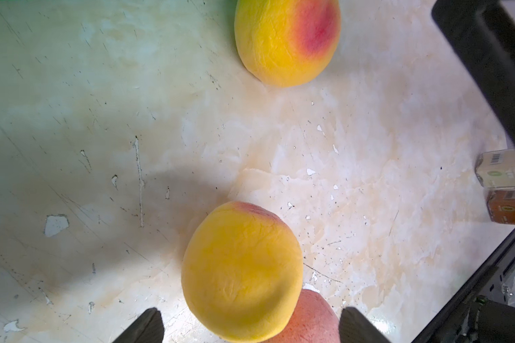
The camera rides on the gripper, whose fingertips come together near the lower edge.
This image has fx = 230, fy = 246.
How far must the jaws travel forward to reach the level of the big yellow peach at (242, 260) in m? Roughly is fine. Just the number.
0.02

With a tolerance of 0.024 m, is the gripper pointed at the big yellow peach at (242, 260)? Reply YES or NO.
YES.

